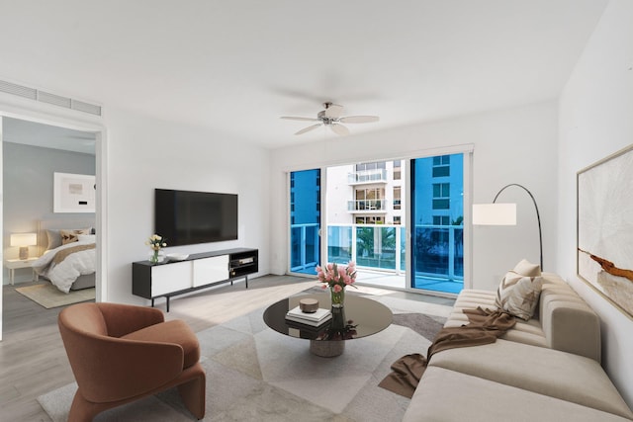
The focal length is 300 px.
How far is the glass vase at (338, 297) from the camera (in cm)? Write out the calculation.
Edge pixels: (337, 285), (337, 306)
Physical size: about 19.1 cm
Apparent size = 306 - 285 = 21 px
Distance from the camera = focal length * physical size / apparent size = 300 * 19.1 / 21 = 272.9 cm
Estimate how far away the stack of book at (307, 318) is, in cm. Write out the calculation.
Edge pixels: (286, 314), (331, 318)
Physical size: about 37.6 cm
Apparent size = sqrt((331 - 286)^2 + (318 - 314)^2) = 45 px
Distance from the camera = focal length * physical size / apparent size = 300 * 37.6 / 45 = 250.7 cm
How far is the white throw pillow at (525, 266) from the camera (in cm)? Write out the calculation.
Edge pixels: (516, 264), (540, 274)
Physical size: about 23.0 cm
Apparent size = sqrt((540 - 516)^2 + (274 - 264)^2) = 26 px
Distance from the camera = focal length * physical size / apparent size = 300 * 23.0 / 26 = 265.4 cm
